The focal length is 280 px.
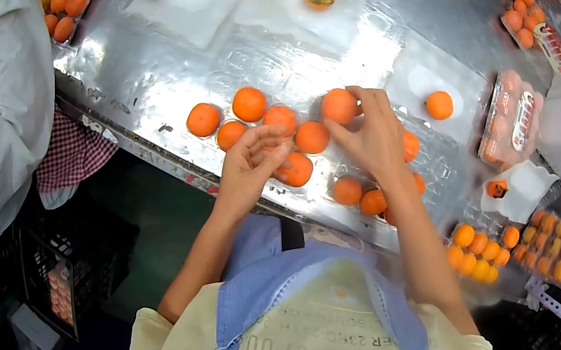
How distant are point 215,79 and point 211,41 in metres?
0.063

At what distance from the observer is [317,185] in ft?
1.522

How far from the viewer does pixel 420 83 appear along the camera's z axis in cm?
42.3

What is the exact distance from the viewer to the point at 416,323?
212 millimetres

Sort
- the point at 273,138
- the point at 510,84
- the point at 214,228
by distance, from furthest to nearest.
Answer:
the point at 510,84, the point at 273,138, the point at 214,228

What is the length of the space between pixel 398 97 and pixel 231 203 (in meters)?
0.319

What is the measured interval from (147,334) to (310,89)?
0.414 metres

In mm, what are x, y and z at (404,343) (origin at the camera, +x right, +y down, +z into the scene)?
(99, 146, 188)

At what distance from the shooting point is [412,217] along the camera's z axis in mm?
318

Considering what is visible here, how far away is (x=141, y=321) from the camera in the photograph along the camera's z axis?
0.873 feet

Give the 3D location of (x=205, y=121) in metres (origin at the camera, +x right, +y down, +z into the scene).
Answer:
(-0.112, -0.077, 0.393)

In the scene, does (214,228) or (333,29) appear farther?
(333,29)

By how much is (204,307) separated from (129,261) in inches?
54.47

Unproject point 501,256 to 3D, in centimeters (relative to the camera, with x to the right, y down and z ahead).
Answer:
(49.9, 19.3, 46.8)

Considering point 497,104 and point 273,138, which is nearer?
point 273,138

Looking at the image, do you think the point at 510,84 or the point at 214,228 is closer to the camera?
the point at 214,228

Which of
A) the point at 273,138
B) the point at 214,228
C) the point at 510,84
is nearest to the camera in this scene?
the point at 214,228

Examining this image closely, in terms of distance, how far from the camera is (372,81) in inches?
16.88

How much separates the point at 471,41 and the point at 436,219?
14.84 inches

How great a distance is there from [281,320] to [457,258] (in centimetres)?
44.5

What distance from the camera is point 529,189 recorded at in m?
0.436

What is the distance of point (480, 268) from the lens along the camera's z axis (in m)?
0.471

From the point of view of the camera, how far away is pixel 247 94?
390mm
